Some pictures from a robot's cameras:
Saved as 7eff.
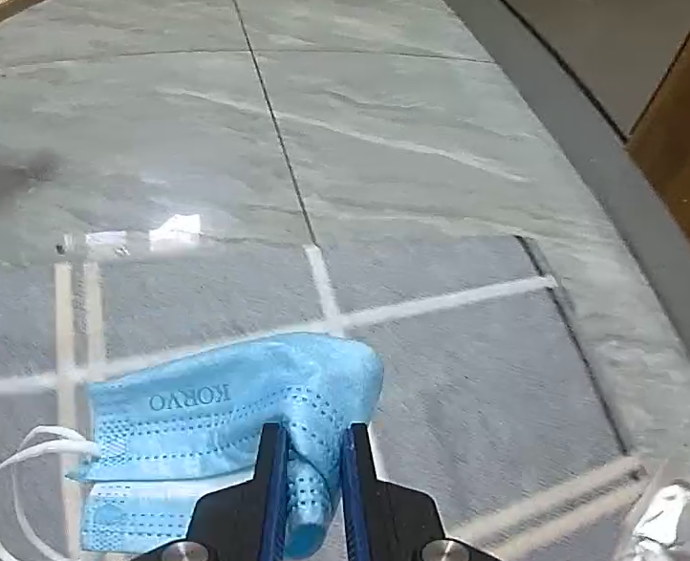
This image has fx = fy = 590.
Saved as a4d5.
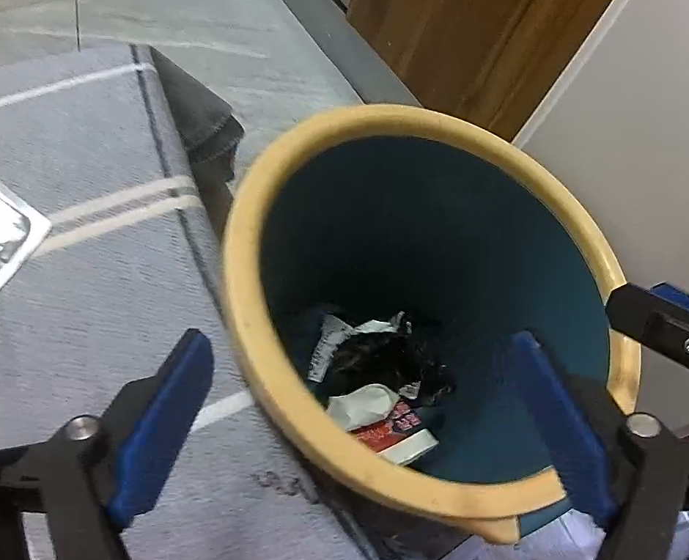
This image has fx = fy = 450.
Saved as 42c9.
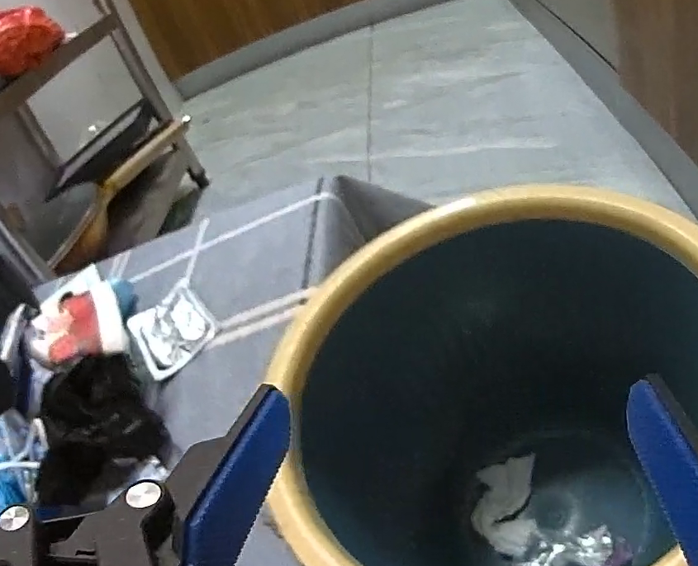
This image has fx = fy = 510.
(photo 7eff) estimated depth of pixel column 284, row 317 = 11.1 in.
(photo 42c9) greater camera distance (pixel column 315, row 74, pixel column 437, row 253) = Pixel column 315, row 74.
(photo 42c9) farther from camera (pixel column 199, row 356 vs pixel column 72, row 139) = Pixel column 72, row 139.
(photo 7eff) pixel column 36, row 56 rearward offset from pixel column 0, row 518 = 21.3 in.
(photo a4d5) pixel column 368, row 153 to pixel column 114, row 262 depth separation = 3.1 in.
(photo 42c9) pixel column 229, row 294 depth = 15.8 in.
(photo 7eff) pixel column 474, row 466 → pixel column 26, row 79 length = 30.1 in.
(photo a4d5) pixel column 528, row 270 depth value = 13.0 in.
